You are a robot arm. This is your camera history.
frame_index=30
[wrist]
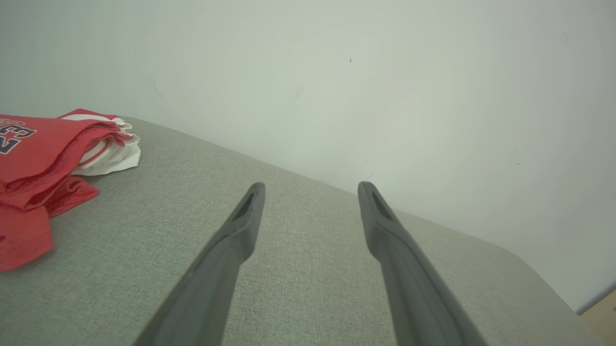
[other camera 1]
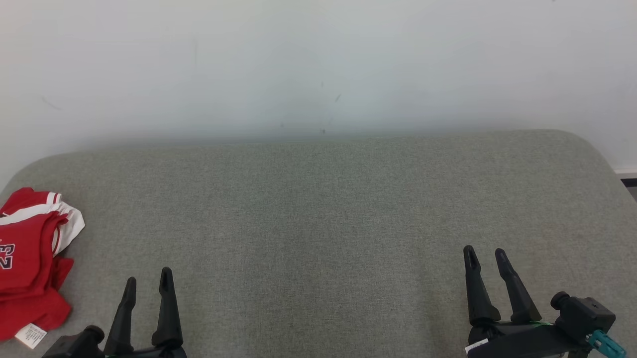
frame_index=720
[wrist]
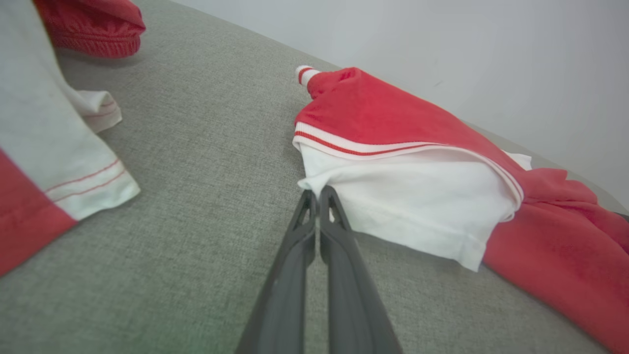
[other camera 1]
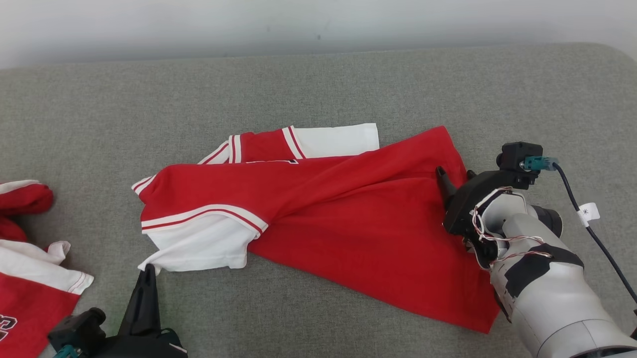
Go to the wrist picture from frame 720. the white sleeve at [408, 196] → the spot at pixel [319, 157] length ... 54 mm
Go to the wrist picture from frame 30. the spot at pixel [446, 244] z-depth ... 468 mm
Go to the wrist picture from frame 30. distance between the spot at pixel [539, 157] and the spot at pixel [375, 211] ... 842 mm
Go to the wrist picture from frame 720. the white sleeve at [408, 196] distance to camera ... 127 mm
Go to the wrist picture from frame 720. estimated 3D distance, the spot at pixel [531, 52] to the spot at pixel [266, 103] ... 562 mm
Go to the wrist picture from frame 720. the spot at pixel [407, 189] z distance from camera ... 127 mm
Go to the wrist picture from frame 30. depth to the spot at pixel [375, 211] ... 89 mm
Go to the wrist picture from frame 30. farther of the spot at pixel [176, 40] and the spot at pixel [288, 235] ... The spot at pixel [176, 40]
